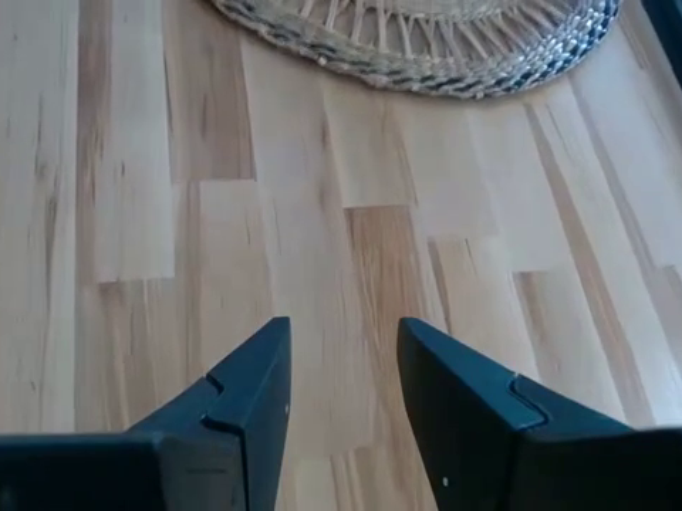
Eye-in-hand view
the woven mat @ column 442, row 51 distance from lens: 29.8 centimetres
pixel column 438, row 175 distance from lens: 27.0 centimetres
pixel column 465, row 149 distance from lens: 28.1 centimetres
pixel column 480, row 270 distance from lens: 25.6 centimetres
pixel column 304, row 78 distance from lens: 26.8 centimetres
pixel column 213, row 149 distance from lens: 23.7 centimetres
